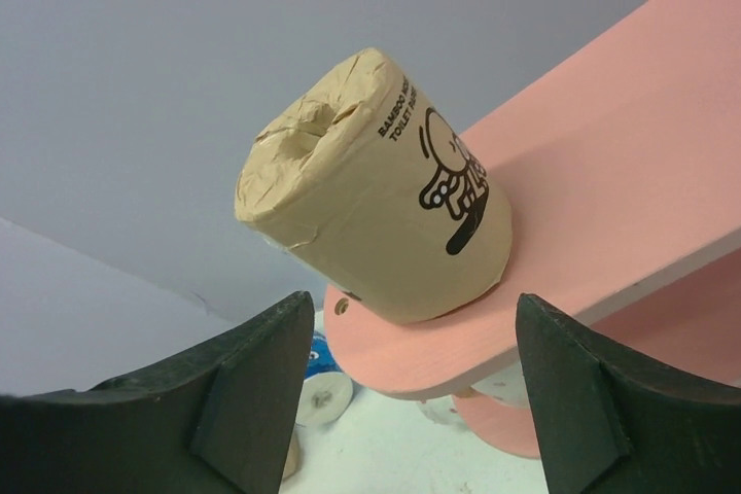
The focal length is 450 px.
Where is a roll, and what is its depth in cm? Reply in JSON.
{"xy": [366, 190], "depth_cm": 18.8}
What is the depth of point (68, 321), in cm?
74.3
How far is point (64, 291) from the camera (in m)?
0.751
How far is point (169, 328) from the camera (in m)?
0.879
